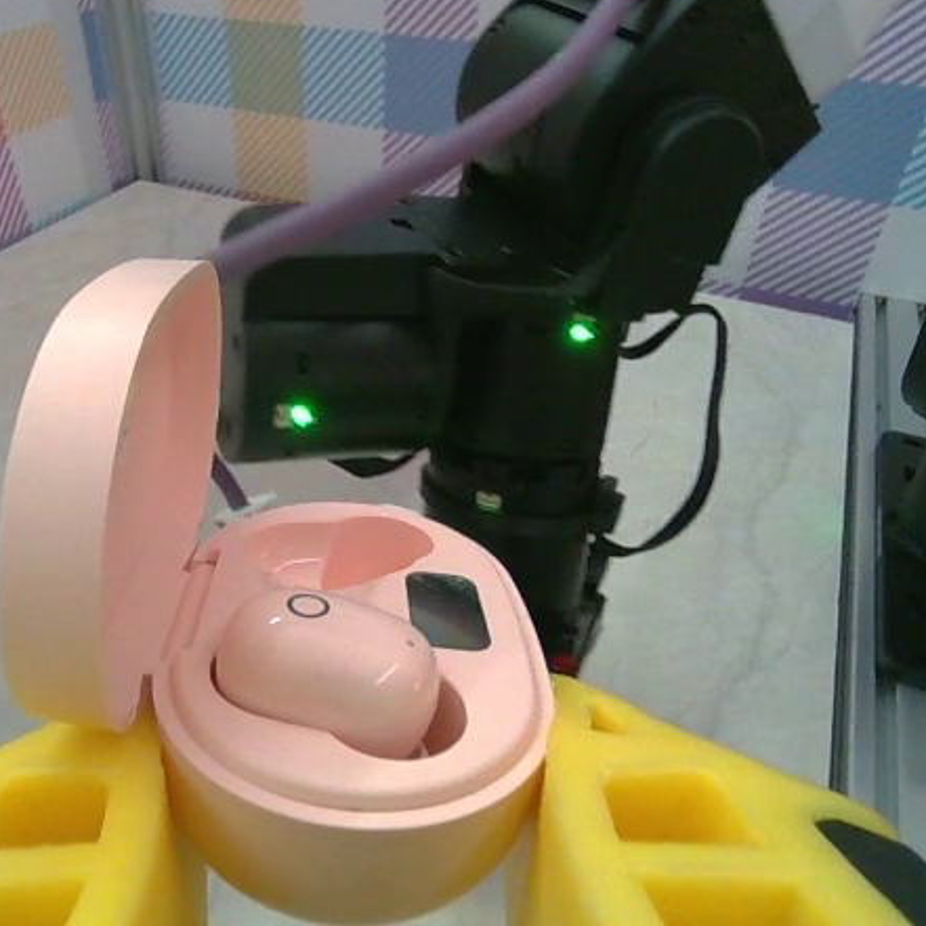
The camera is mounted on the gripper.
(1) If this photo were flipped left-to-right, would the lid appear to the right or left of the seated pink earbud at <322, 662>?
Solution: Right
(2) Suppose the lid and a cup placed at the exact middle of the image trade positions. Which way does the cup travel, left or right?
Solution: Left
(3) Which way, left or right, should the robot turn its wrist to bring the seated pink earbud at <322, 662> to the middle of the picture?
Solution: Left
